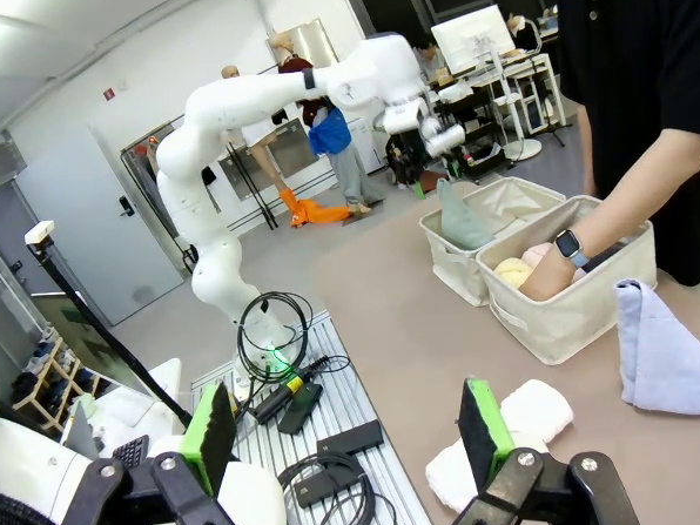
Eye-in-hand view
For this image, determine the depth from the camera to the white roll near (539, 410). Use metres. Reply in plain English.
The distance between the lens and the white roll near (539, 410) is 0.515 m.
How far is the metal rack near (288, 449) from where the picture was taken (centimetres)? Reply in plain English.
The camera is separated from the metal rack near (288, 449) by 92.3 cm.
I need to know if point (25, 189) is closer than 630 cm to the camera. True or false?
true
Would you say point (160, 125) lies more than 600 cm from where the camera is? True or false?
false
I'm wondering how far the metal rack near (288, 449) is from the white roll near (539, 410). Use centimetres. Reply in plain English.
Going straight from the white roll near (539, 410) to the metal rack near (288, 449) covers 61.9 cm.
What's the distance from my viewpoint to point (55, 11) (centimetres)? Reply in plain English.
The z-distance from the camera to point (55, 11) is 191.7 cm.
